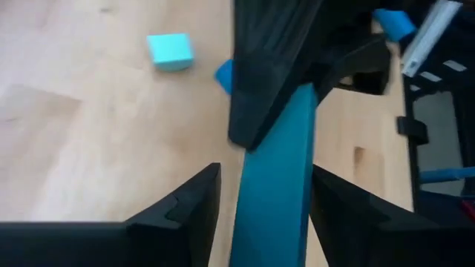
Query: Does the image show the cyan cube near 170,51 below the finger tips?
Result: No.
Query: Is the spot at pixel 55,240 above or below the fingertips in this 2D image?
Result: Below.
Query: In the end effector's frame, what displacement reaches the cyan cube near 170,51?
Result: 73 millimetres to the left, 53 millimetres up, 133 millimetres forward.
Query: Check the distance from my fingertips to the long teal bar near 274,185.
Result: About 27 millimetres.
